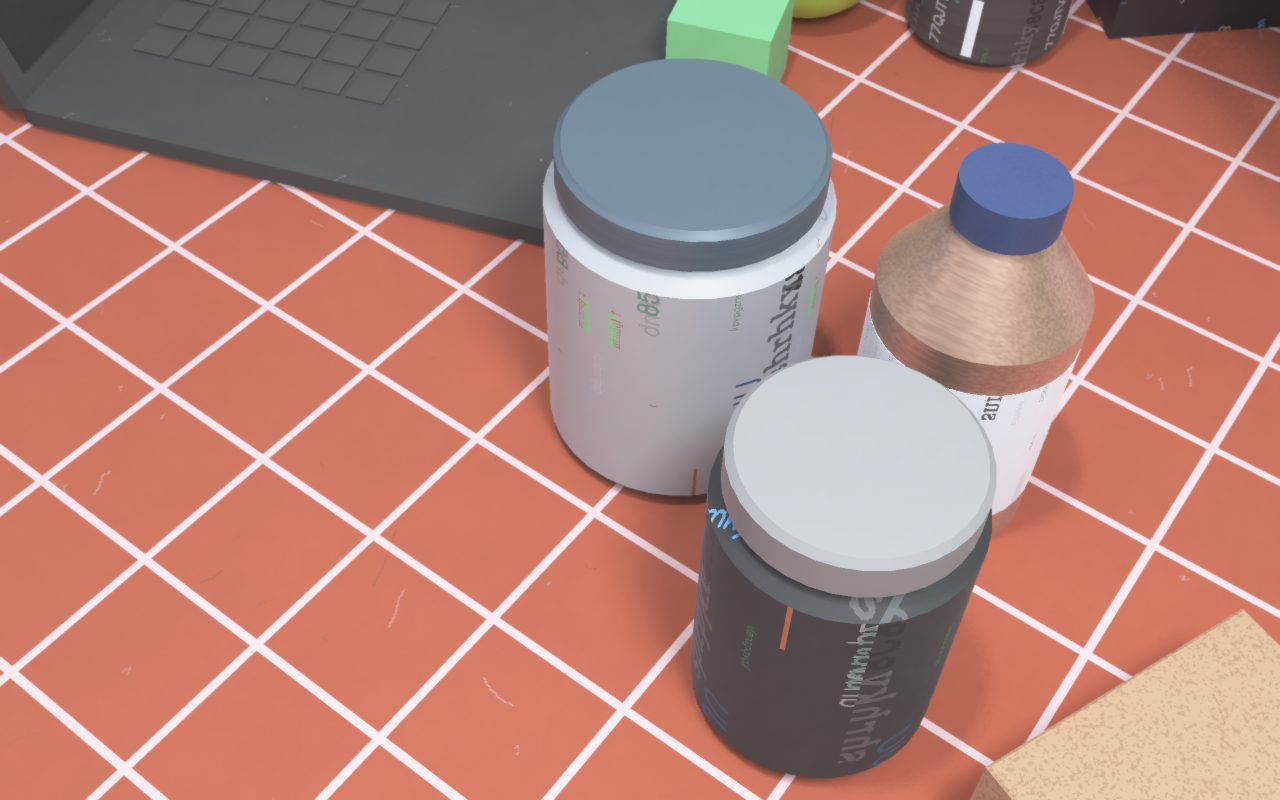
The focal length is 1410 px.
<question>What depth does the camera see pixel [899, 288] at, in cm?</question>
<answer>38.8 centimetres</answer>
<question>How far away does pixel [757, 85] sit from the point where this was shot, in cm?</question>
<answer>40.8 centimetres</answer>
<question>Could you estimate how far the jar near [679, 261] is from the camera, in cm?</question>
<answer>37.4 centimetres</answer>
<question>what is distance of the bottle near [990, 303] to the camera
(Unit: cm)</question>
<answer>37.4 centimetres</answer>
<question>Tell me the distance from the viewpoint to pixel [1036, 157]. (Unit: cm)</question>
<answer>37.3 centimetres</answer>
